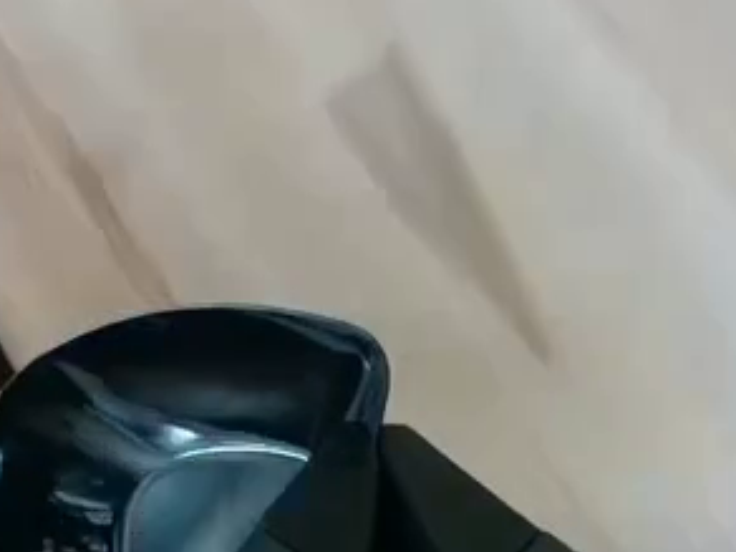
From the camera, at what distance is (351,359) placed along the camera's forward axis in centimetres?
12.4

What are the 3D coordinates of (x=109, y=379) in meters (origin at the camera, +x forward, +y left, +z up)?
(0.129, 0.042, -0.017)

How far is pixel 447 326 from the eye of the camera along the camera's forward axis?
0.266 meters

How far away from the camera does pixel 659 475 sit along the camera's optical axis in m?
0.248

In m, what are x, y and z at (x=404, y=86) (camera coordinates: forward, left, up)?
(0.274, -0.011, 0.062)

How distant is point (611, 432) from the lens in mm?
252

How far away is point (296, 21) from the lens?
28.4 centimetres

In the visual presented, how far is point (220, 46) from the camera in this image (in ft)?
0.953

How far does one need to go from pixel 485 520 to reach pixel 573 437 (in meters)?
0.188

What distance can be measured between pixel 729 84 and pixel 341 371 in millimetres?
182

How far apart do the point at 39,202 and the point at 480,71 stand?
0.557 feet

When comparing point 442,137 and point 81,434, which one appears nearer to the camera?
point 81,434

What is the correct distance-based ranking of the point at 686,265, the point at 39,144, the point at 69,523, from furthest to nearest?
the point at 39,144, the point at 686,265, the point at 69,523

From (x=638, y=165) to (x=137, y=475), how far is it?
0.612ft

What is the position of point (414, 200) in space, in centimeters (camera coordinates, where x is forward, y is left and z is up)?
(27.1, -1.5, 2.4)

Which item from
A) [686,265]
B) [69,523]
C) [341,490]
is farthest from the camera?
[686,265]

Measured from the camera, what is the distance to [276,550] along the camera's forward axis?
0.068 m

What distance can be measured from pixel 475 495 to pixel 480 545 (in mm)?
12

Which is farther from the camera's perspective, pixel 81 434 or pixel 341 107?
pixel 341 107

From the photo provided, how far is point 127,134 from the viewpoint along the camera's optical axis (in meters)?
0.298

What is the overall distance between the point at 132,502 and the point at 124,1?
229 mm

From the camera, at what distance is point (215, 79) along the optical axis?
0.290m
